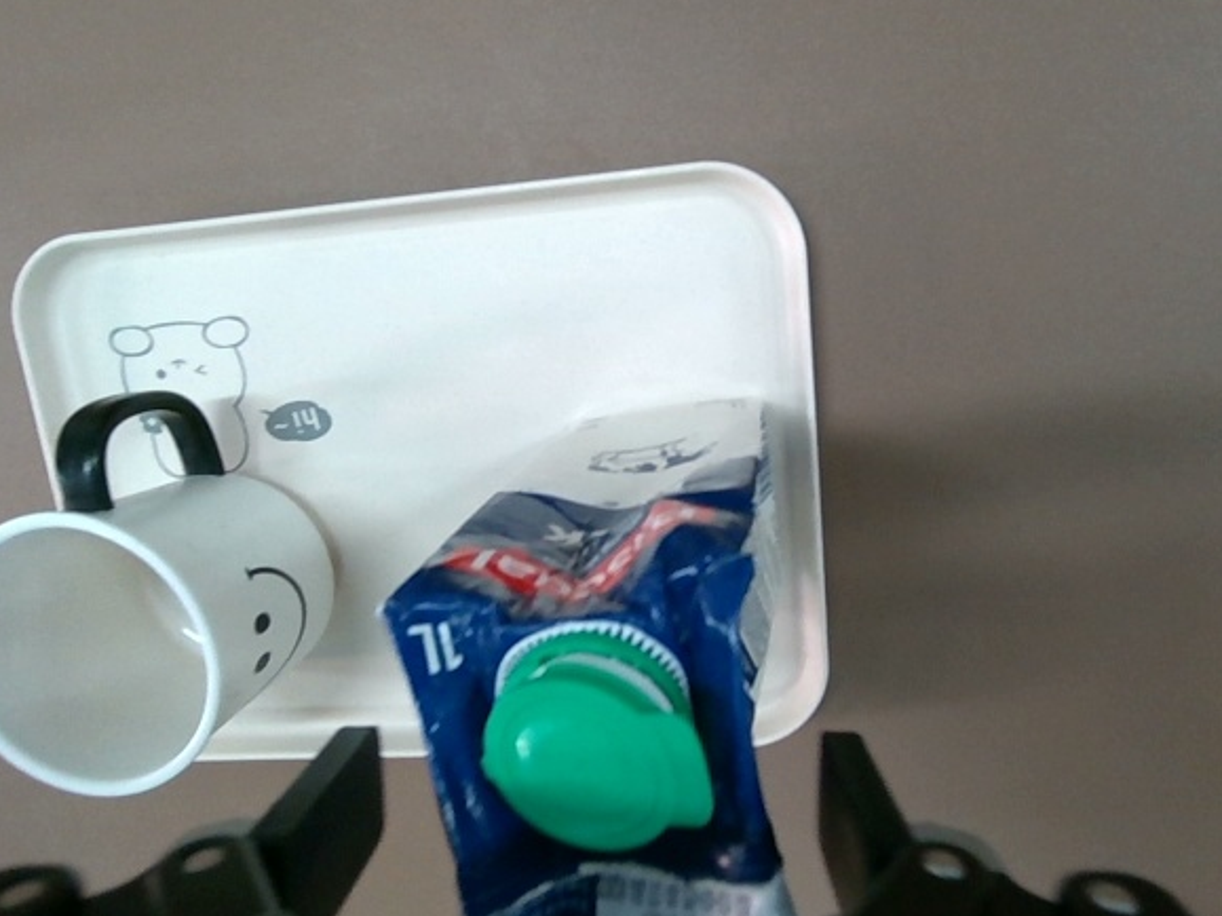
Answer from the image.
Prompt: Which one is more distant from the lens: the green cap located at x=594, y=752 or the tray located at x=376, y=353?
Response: Looks like the tray.

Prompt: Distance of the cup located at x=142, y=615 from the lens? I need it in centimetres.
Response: Around 32.4 cm.

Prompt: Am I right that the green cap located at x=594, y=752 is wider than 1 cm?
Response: Yes

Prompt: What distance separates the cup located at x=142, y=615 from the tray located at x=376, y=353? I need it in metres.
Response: Around 0.142 m.

